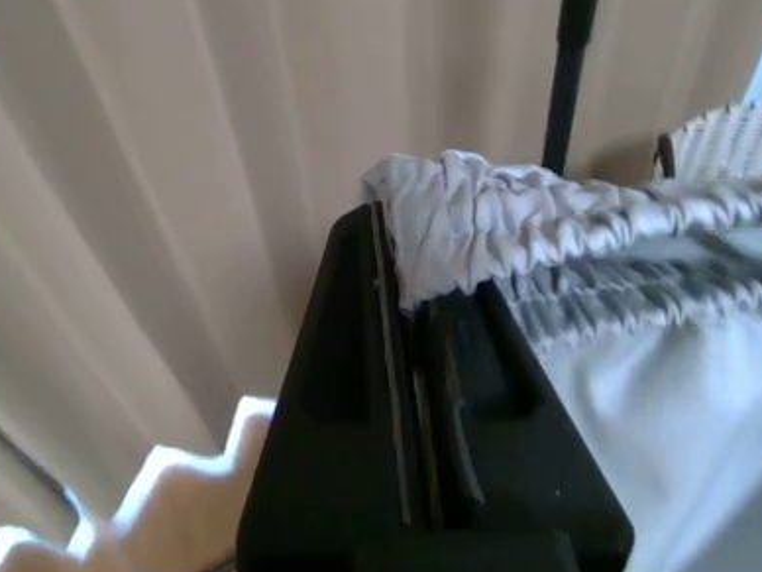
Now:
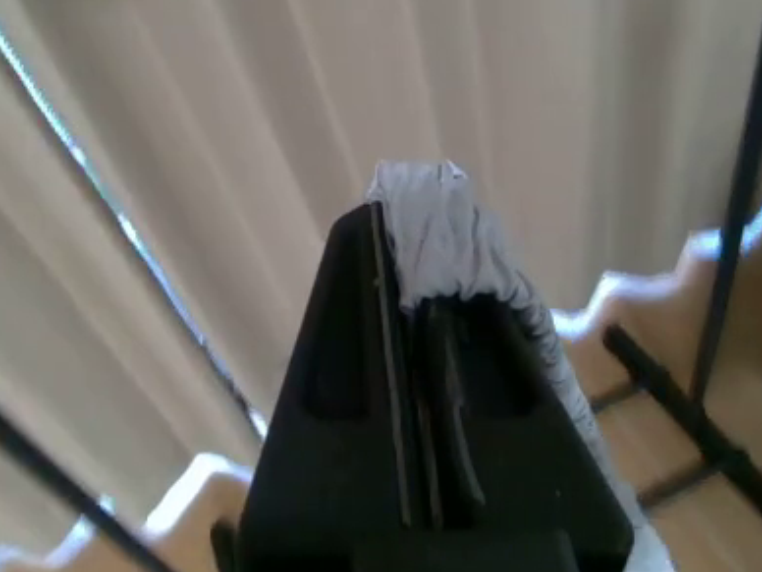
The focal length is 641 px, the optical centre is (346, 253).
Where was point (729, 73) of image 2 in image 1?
[536, 118]
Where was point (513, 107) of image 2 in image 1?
[331, 148]
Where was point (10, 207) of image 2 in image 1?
out of view
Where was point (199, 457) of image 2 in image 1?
out of view
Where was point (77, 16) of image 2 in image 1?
out of view
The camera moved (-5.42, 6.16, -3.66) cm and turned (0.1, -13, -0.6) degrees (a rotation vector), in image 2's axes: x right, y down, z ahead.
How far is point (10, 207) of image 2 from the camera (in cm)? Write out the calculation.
In image 1: out of view, so can't triangulate
Estimated depth ≈ 72.7 cm
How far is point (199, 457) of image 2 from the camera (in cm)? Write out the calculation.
In image 1: out of view, so can't triangulate
Estimated depth ≈ 111.0 cm
